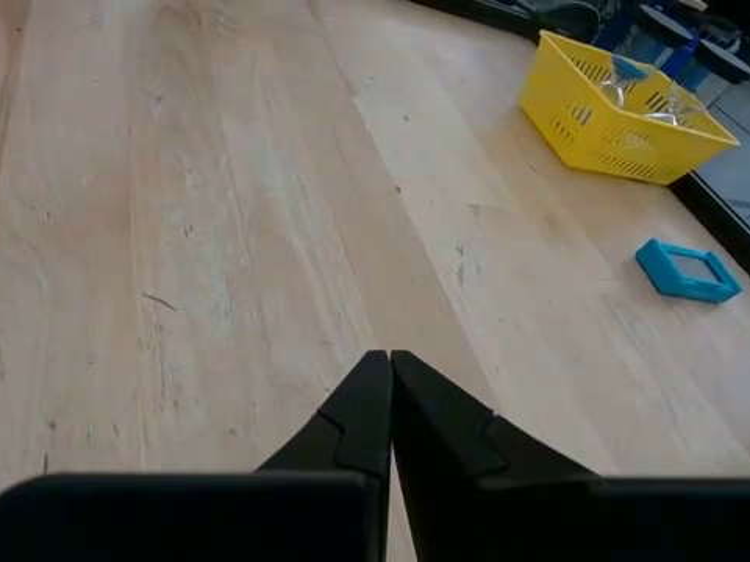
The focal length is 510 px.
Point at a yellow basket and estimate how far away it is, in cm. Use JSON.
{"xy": [605, 139], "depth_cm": 36.4}
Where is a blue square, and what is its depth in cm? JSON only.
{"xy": [688, 273], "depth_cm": 32.8}
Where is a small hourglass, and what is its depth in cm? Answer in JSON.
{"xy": [628, 72], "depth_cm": 39.9}
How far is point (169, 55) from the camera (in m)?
0.289
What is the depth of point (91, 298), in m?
0.175
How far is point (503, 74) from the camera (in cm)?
48.0
